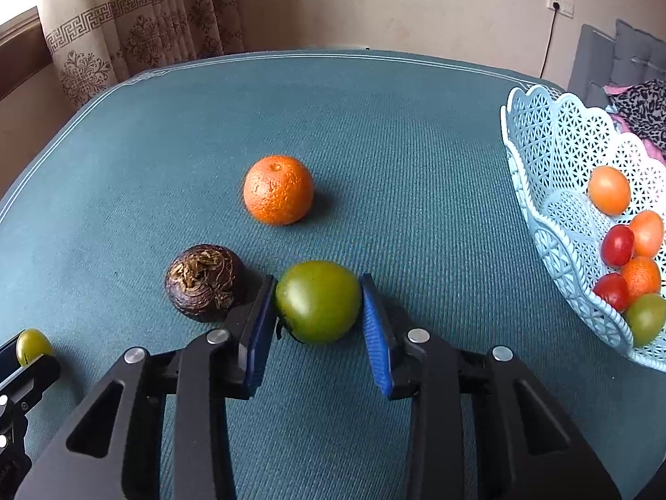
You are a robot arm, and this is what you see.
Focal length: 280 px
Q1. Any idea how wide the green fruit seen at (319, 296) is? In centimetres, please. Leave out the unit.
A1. 3.3

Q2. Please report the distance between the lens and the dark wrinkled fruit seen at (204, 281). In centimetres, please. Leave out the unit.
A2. 11.8

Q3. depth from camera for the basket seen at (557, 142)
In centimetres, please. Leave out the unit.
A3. 16.2

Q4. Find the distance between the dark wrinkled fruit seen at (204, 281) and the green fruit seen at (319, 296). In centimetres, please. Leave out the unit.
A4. 5.4

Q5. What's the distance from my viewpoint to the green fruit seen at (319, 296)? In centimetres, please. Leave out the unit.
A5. 10.2

